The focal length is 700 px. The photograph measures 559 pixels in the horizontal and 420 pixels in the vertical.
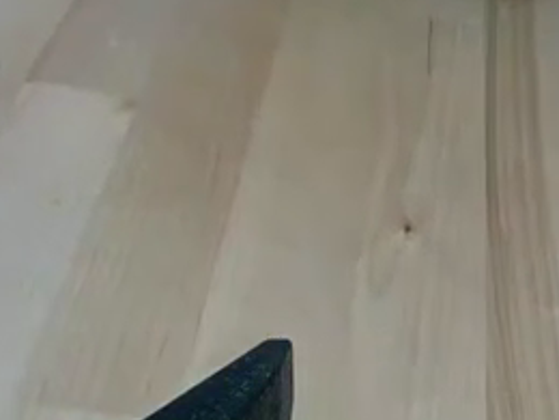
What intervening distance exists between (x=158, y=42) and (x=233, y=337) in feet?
0.494

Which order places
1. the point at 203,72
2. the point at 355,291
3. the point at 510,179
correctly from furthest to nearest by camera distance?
the point at 203,72
the point at 510,179
the point at 355,291

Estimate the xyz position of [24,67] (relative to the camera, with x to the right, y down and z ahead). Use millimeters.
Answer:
(-104, -58, 305)

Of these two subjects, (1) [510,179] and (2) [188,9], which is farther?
(2) [188,9]

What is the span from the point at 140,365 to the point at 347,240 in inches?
3.30

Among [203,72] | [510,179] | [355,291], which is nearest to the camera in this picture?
[355,291]

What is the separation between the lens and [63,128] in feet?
0.934

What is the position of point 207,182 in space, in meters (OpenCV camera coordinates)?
(-0.026, -0.010, 0.269)

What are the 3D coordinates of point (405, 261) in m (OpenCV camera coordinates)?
(0.046, 0.019, 0.250)

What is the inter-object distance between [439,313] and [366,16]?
0.164 meters

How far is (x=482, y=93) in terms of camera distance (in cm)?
30.7

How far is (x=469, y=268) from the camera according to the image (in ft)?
0.814

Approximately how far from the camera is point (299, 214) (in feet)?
0.857

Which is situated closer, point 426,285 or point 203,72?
point 426,285

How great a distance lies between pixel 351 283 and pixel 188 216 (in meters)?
0.065

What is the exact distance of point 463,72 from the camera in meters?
0.315

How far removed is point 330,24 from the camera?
331mm

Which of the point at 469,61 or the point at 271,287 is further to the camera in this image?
the point at 469,61

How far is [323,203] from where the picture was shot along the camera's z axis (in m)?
0.265

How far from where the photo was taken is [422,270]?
0.247 metres

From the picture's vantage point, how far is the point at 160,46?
317 mm

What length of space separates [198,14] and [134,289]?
0.149 meters

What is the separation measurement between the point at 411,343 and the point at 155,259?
0.303 ft
